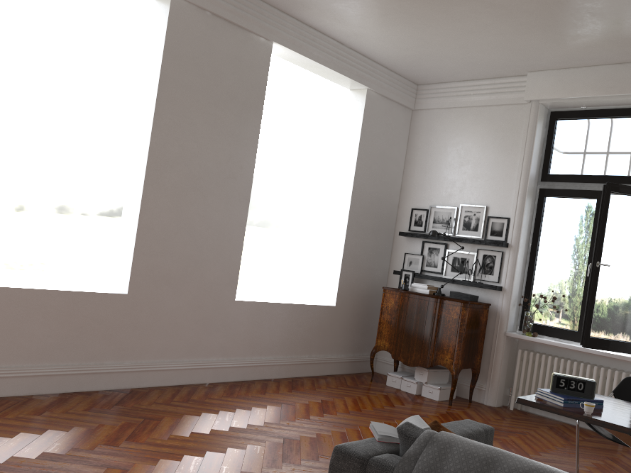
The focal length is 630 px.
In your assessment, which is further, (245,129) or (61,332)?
(245,129)

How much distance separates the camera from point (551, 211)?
24.5 ft

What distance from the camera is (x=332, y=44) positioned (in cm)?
738

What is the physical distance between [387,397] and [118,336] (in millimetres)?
3053

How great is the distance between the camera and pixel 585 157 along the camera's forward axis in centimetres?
729

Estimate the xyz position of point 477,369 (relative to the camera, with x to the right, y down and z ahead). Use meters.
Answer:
(1.93, 1.59, 7.41)

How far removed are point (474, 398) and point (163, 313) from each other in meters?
3.89

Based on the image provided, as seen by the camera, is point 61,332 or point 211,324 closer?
point 61,332

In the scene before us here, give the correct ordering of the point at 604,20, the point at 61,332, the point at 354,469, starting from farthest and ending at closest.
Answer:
1. the point at 604,20
2. the point at 61,332
3. the point at 354,469

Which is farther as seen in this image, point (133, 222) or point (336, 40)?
point (336, 40)

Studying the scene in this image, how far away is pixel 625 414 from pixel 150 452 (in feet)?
10.3

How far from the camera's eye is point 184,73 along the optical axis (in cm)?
602

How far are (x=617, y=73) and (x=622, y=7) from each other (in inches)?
56.3

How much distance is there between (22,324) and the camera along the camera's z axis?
512cm

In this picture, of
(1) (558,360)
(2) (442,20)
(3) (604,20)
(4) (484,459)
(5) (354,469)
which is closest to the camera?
(4) (484,459)

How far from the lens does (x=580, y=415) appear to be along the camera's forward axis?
3.78 m

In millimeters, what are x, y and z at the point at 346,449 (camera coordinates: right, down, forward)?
(140, 959, 2794)

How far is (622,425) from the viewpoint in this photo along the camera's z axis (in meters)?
3.64

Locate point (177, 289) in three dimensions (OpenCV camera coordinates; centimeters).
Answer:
(-135, 52, 617)

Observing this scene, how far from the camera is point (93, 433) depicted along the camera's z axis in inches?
176

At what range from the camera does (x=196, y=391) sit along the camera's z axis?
6.11 m

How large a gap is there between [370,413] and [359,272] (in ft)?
7.76

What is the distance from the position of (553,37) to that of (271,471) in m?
4.96
